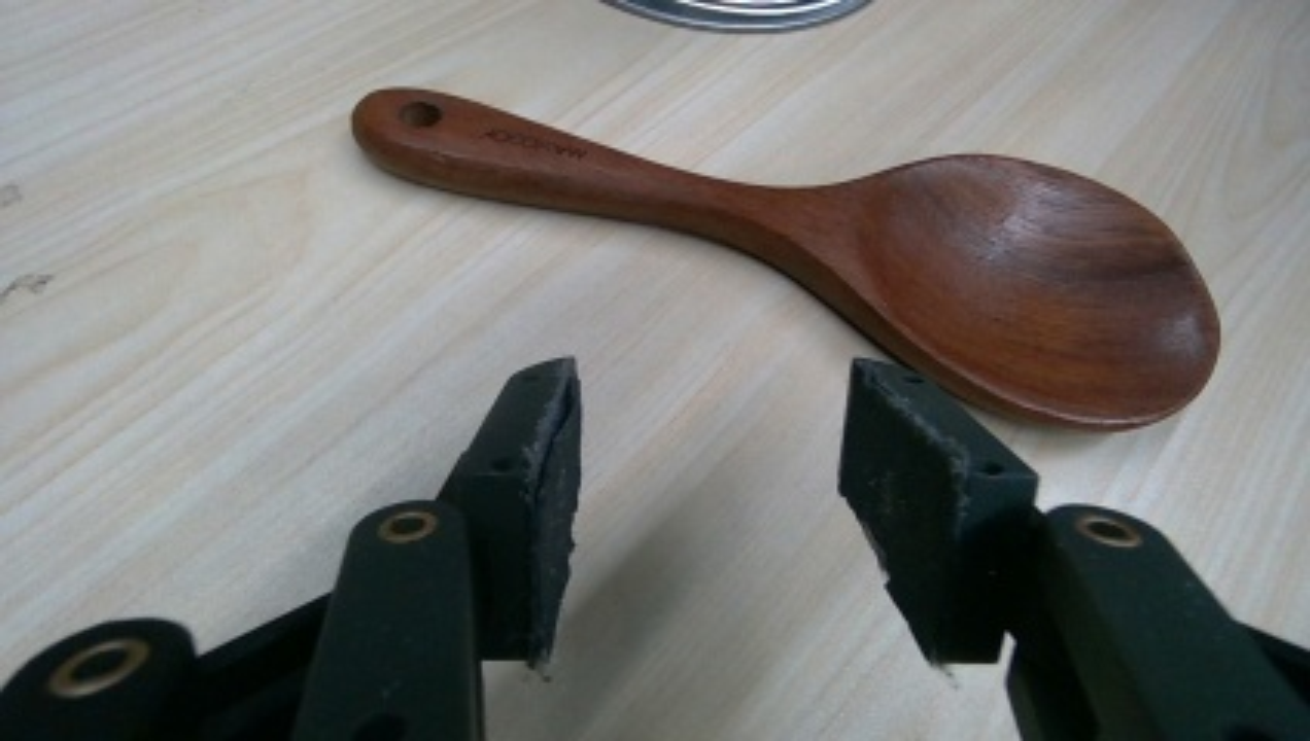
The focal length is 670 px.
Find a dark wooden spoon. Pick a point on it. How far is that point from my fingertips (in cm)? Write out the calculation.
Where the fingertips would meet: at (712, 415), depth ~ 11.4 cm
Dark wooden spoon: at (999, 267), depth ~ 16.9 cm
Forward = object depth - fingertip depth = 16.9 - 11.4 = 5.5 cm
Right of the fingertips ~ 7.7 cm
Down from the fingertips ~ -3.4 cm
Distance = sqrt(forward**2 + right**2 + down**2) = sqrt(5.5**2 + 7.7**2 + (-3.4)**2) = 10.1 cm
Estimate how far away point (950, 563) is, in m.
0.070
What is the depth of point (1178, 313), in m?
0.164
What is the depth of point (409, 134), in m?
0.158
